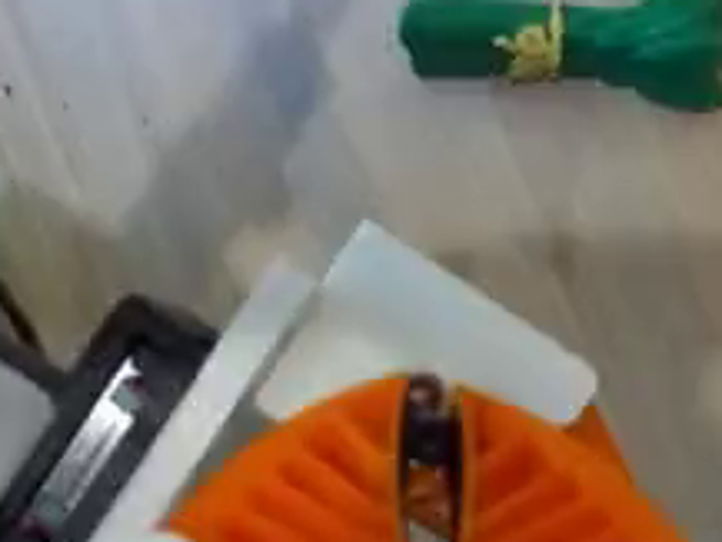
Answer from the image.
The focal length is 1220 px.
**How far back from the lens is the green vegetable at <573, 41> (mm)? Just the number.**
361

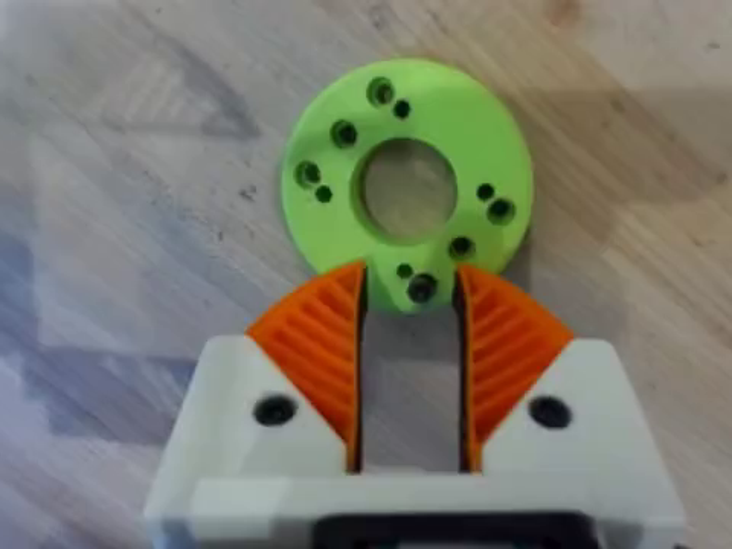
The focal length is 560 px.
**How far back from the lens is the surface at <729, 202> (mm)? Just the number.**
189

